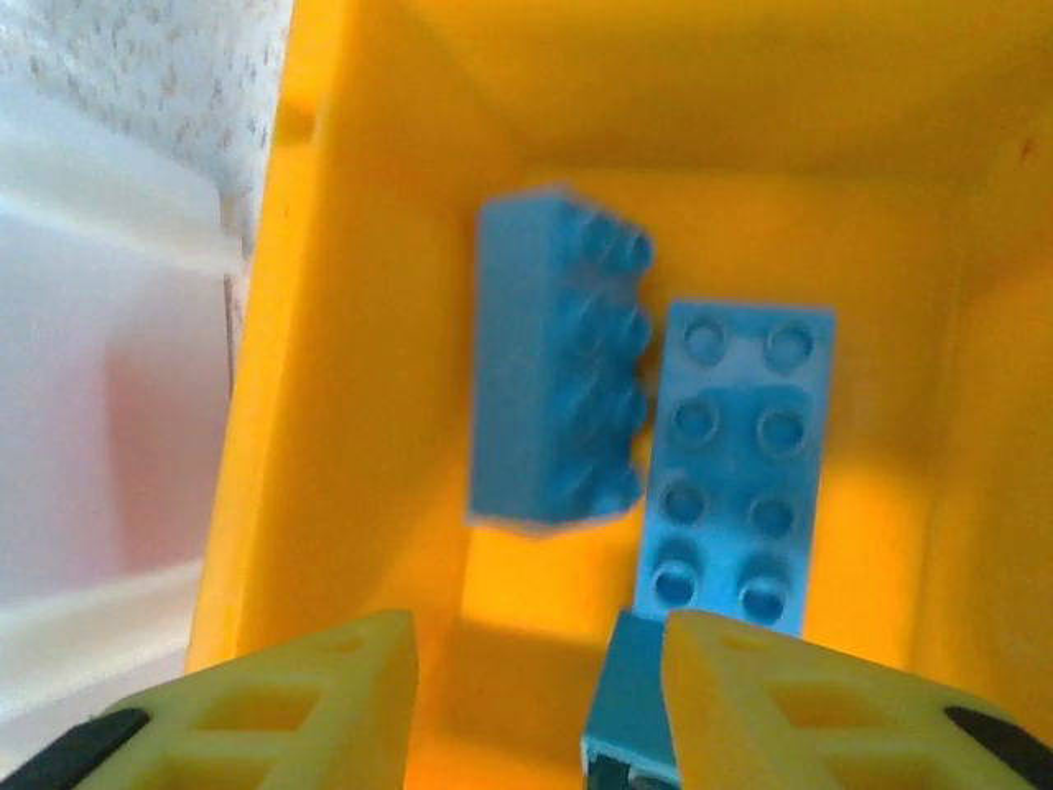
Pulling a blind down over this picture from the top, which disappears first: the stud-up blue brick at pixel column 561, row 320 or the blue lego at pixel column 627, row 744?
the stud-up blue brick
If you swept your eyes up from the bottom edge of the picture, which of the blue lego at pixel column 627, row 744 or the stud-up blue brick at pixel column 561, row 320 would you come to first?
the blue lego
